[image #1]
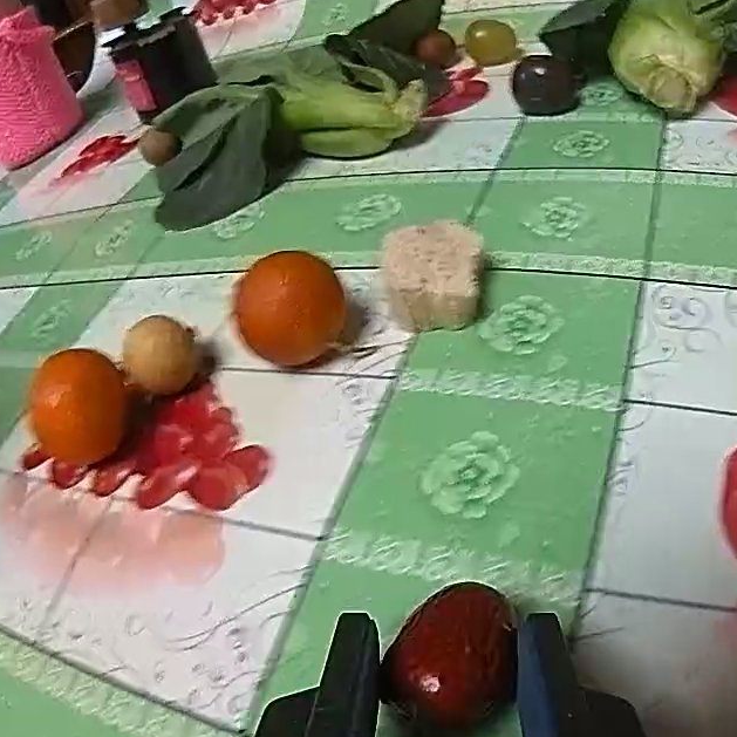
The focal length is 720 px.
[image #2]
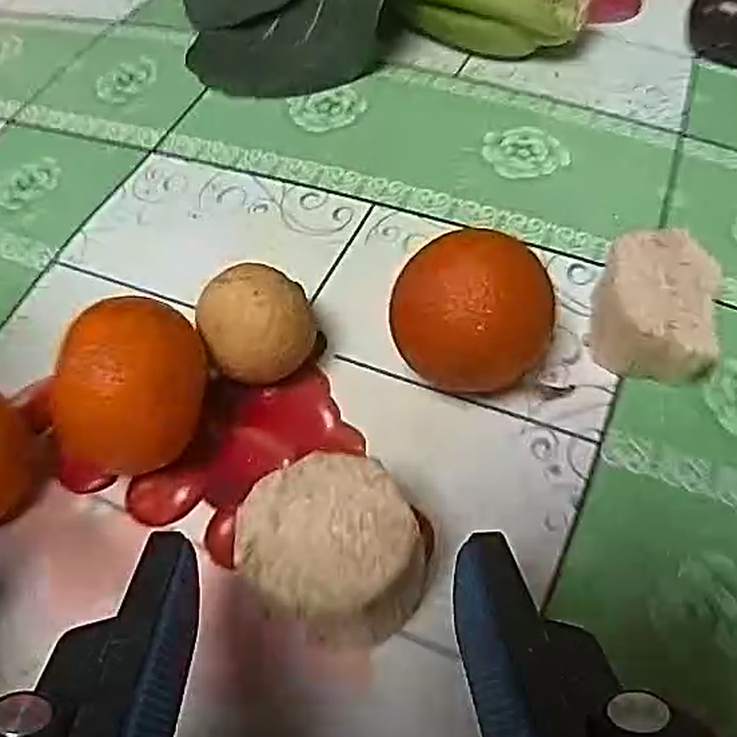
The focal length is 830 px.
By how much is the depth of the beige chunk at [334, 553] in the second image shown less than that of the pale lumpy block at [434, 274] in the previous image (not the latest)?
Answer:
0.060 metres
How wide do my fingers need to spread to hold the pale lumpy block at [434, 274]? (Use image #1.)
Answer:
0.027 metres
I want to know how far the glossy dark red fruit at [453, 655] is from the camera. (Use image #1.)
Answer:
0.114 metres
